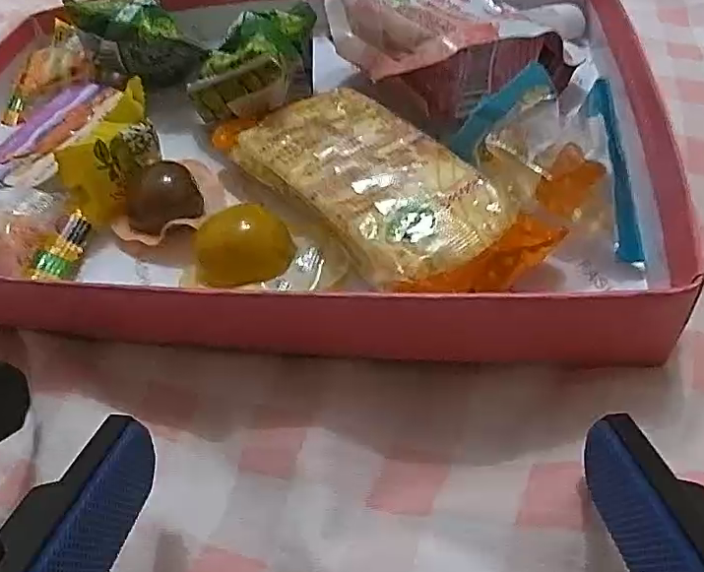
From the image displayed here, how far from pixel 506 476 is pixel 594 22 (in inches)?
7.05

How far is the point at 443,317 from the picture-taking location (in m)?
0.128

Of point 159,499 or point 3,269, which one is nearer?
point 159,499

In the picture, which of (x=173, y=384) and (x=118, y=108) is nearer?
(x=173, y=384)

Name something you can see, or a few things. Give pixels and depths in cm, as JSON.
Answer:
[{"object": "shallow red cardboard tray", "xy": [274, 319], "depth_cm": 13.8}]

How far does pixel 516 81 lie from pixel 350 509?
116 mm

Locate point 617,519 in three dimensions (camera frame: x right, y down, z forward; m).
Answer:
(0.046, 0.041, 0.093)

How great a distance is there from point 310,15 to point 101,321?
0.416 feet

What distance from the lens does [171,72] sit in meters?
0.230

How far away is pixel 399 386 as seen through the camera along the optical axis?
0.145 m

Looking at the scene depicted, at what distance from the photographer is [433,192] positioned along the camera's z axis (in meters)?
0.151

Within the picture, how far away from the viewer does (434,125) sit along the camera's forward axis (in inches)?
6.91

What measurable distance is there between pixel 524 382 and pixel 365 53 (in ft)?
0.388

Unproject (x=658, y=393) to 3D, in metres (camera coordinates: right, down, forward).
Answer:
(0.073, 0.026, 0.130)

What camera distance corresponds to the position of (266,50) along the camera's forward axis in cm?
18.0

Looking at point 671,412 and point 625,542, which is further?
point 671,412

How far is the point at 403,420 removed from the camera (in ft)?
0.461

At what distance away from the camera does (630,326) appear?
12.3 cm
